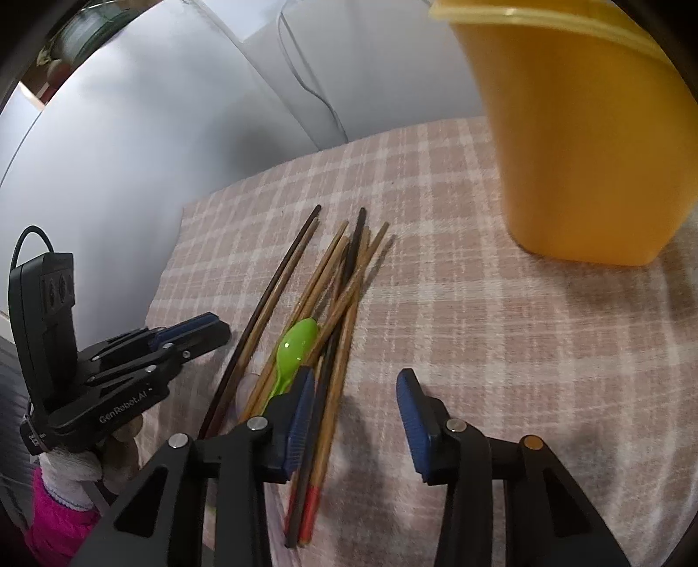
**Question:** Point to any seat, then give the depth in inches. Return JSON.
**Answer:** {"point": null, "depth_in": null}

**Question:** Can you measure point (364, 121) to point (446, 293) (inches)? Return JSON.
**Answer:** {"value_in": 15.3}

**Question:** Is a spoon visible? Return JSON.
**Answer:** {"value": true}

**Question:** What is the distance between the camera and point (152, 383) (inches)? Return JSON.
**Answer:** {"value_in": 5.0}

